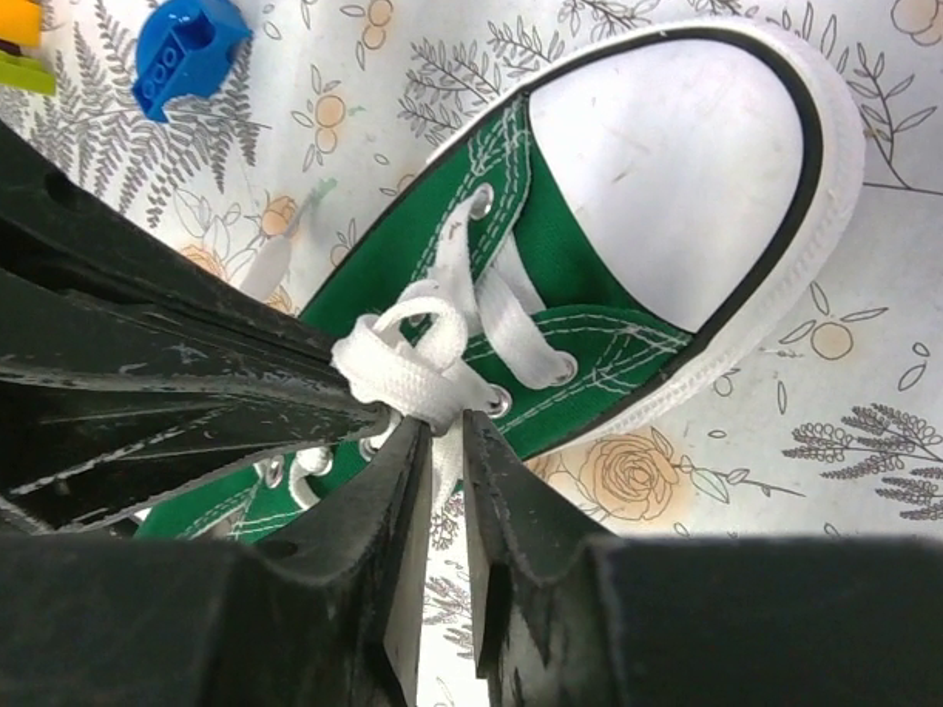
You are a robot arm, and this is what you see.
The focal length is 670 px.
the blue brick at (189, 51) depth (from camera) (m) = 0.237
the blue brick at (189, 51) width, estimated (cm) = 4.8
